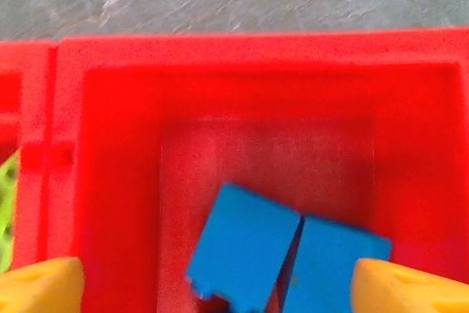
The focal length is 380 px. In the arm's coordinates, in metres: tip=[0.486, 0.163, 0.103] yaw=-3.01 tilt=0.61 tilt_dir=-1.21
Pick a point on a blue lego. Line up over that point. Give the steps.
Blue lego: at (247, 234)
Spot straight below the gripper: (239, 248)
Offset right in the image ≈ 0.003 m
Offset up in the image ≈ 0.005 m
Image right, in the arm's axes = (cos(yaw), sin(yaw)) = (cos(-3.01), sin(-3.01)) = (-0.991, -0.131)
Image up, in the arm's axes = (-sin(yaw), cos(yaw)) = (0.131, -0.991)
Move = offset right × image right + offset up × image up = 0.003 × (-0.991, -0.131) + 0.005 × (0.131, -0.991) = (-0.002, -0.005) m
Target = tip + move = (0.486, 0.163) + (-0.002, -0.005) = (0.484, 0.158) m
Distance to move = √((-0.002)² + (-0.005)²) = 0.005 m
Lined up to begin with (within 0.02 m)? 0.005 < 0.02, so yes
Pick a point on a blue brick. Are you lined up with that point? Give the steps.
Blue brick: at (316, 283)
Spot straight below the gripper: (239, 248)
Offset right in the image ≈ 0.027 m
Offset up in the image ≈ -0.013 m
Image right, in the arm's axes = (cos(yaw), sin(yaw)) = (cos(-3.01), sin(-3.01)) = (-0.991, -0.131)
Image up, in the arm's axes = (-sin(yaw), cos(yaw)) = (0.131, -0.991)
Move = offset right × image right + offset up × image up = 0.027 × (-0.991, -0.131) + (-0.013) × (0.131, -0.991) = (-0.028, 0.009) m
Target = tip + move = (0.486, 0.163) + (-0.028, 0.009) = (0.458, 0.172) m
Distance to move = √((-0.028)² + 0.009²) = 0.029 m
Lined up (within 0.02 m)? 0.029 ≥ 0.02, so no
